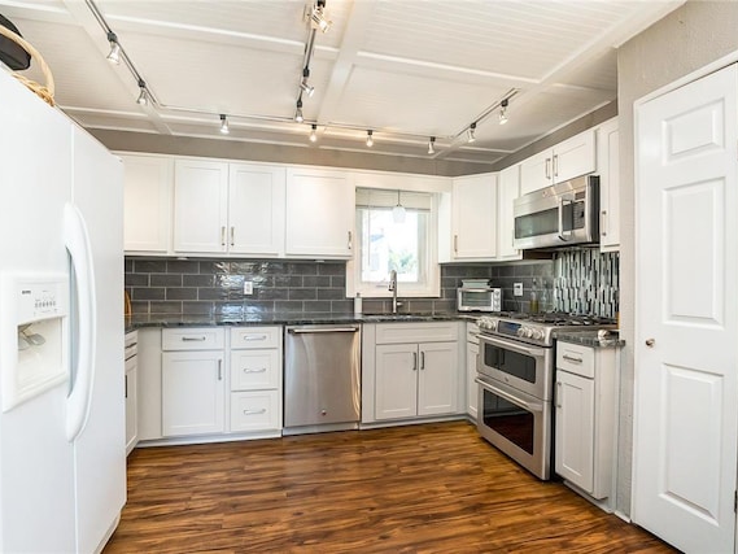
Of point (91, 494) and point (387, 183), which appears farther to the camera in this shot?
point (387, 183)

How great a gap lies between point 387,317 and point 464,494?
1.53 m

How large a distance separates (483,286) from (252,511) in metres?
2.76

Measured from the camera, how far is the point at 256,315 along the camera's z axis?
12.0ft

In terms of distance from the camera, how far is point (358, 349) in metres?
3.40

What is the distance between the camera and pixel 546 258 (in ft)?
11.5

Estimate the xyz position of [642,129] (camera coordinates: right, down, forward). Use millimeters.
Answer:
(1364, -737, 2060)

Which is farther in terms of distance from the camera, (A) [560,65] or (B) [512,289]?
(B) [512,289]

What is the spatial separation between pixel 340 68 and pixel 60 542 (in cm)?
248

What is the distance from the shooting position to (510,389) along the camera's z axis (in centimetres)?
285

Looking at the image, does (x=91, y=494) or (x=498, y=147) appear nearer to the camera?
(x=91, y=494)

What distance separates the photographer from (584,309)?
3140mm

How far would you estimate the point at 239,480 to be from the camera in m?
2.56

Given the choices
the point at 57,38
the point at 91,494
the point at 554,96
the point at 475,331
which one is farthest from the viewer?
the point at 475,331

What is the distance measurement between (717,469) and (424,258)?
2.89 metres

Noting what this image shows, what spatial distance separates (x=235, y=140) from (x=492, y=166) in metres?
2.59

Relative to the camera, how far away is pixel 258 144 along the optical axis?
3829 mm

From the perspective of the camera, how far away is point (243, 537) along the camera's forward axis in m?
1.98

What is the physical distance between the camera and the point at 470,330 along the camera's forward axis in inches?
142

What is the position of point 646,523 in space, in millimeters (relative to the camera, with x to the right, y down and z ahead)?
(1351, 1199, 2012)

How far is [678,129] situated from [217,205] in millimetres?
3088

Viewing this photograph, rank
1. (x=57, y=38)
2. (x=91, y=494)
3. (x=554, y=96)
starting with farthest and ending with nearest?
(x=554, y=96) → (x=57, y=38) → (x=91, y=494)

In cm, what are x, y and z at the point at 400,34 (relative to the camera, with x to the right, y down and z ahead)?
(16, -122, 211)
